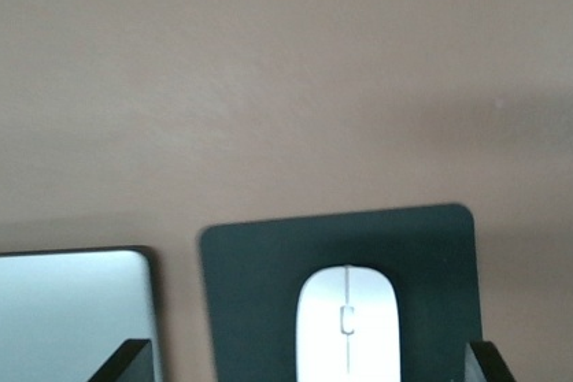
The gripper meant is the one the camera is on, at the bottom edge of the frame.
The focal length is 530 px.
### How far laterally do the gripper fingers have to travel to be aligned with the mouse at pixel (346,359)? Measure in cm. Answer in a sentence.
The sideways correction needed to align the end effector with the mouse at pixel (346,359) is 1.2 centimetres to the right.

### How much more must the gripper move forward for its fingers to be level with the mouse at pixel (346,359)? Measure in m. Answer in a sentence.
Only counting the approach direction, the mouse at pixel (346,359) is forward of the fingertip plane by 0.134 metres.

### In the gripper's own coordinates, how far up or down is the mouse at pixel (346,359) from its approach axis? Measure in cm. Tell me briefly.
It's 5.9 centimetres down.

